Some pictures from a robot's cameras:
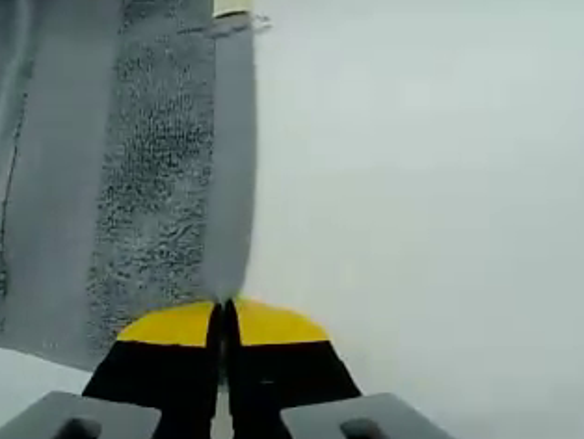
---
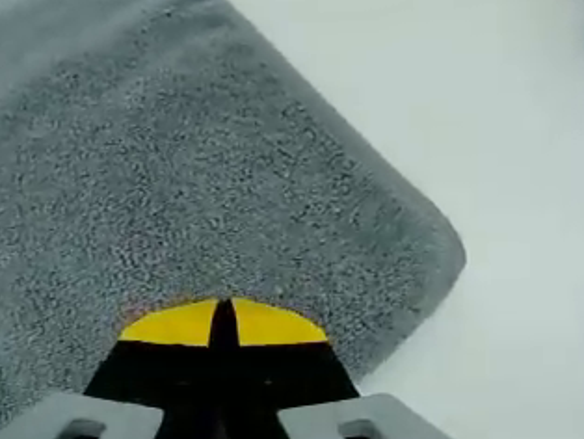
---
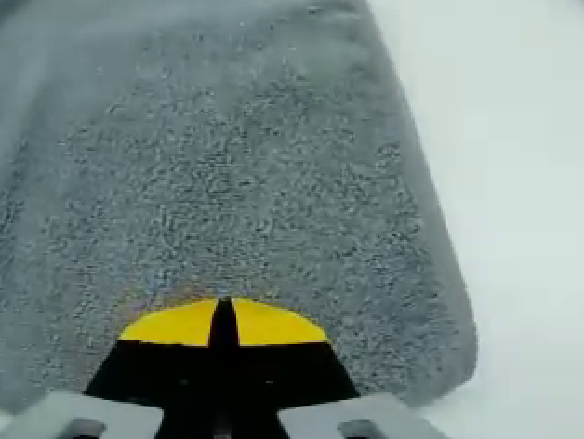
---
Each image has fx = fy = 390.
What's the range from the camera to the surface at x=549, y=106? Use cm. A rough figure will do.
18 cm
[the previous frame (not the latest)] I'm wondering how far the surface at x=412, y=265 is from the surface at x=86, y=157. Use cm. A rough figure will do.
13 cm
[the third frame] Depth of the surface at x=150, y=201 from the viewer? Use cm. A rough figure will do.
13 cm
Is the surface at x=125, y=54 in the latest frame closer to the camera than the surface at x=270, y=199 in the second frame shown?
No
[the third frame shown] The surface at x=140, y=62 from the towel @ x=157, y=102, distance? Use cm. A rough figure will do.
3 cm
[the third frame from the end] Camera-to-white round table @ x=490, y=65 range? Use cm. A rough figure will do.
14 cm
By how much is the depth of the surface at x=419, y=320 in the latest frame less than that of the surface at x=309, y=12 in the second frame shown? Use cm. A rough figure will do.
7 cm
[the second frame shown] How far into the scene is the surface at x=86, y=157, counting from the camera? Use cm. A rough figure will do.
14 cm
